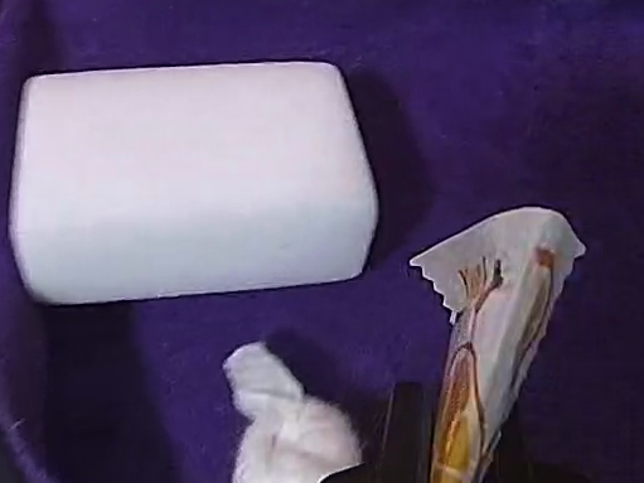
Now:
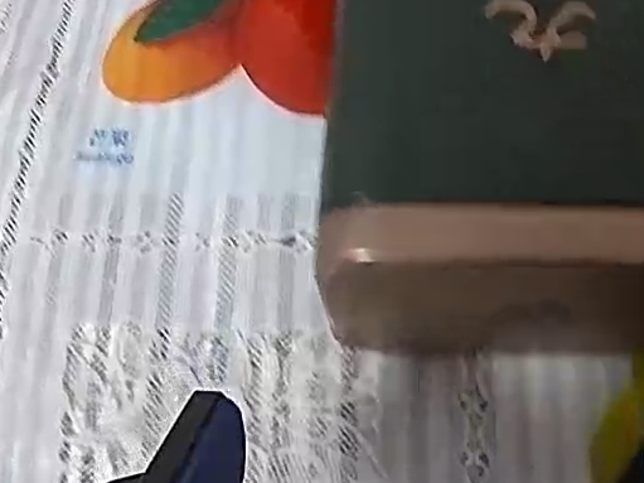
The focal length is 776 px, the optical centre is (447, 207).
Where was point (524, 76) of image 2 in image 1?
out of view
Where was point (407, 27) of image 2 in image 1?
out of view
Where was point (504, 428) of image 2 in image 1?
out of view
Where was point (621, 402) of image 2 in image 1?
out of view
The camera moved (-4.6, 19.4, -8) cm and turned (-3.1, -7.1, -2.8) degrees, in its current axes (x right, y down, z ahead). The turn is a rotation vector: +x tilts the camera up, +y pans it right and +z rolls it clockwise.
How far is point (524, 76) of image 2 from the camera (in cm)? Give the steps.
Same point in image 1: out of view, so can't triangulate
Depth ≈ 14.0 cm
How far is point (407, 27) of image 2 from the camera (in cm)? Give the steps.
Same point in image 1: out of view, so can't triangulate
Depth ≈ 14.4 cm
